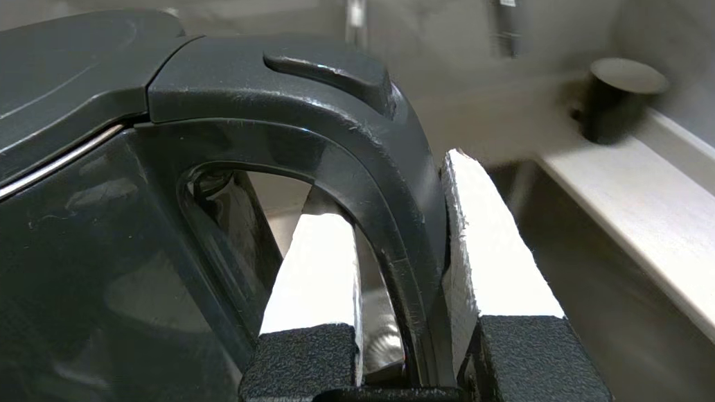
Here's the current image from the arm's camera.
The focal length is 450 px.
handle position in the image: (362, 177)
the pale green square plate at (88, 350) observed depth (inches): Not in the image
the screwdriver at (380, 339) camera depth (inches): Not visible
